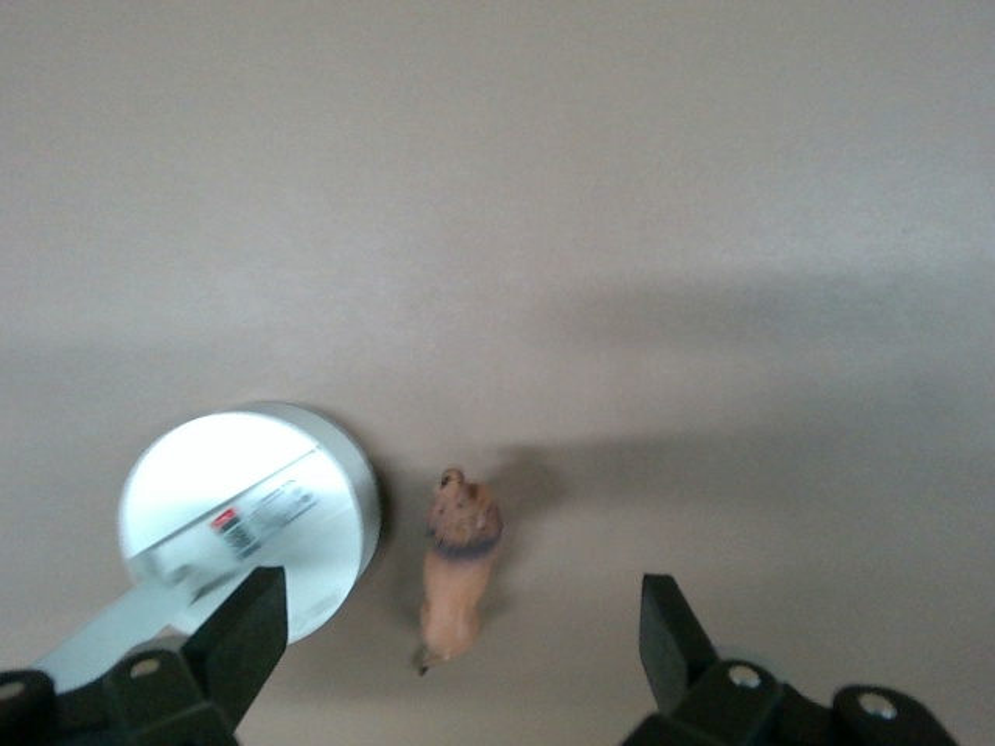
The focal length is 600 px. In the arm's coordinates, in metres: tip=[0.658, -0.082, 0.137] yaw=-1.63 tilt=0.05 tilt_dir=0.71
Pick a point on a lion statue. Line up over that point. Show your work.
Lion statue: at (462, 561)
Where the gripper would land: (484, 520)
Gap right in the image ≈ -0.010 m
Gap up in the image ≈ -0.018 m
Image right, in the arm's axes = (cos(yaw), sin(yaw)) = (cos(-1.63), sin(-1.63)) = (-0.059, -0.998)
Image up, in the arm's axes = (-sin(yaw), cos(yaw)) = (0.998, -0.059)
Move = gap right × image right + gap up × image up = -0.010 × (-0.059, -0.998) + (-0.018) × (0.998, -0.059) = (-0.017, 0.011) m
New position = tip + move = (0.658, -0.082) + (-0.017, 0.011) = (0.641, -0.071) m
Distance to move = √((-0.017)² + 0.011²) = 0.02025 m
Lined up before moving (within 0.02 m)? 0.02025 ≥ 0.02, so no
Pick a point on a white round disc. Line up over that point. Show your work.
White round disc: at (257, 505)
Where the gripper would land: (484, 520)
Gap right in the image ≈ -0.113 m
Gap up in the image ≈ -0.004 m
Image right, in the arm's axes = (cos(yaw), sin(yaw)) = (cos(-1.63), sin(-1.63)) = (-0.059, -0.998)
Image up, in the arm's axes = (-sin(yaw), cos(yaw)) = (0.998, -0.059)
Move = gap right × image right + gap up × image up = -0.113 × (-0.059, -0.998) + (-0.004) × (0.998, -0.059) = (0.003, 0.113) m
New position = tip + move = (0.658, -0.082) + (0.003, 0.113) = (0.661, 0.031) m
Distance to move = √(0.003² + 0.113²) = 0.113 m
Lined up before moving (within 0.02 m)? 0.113 ≥ 0.02, so no
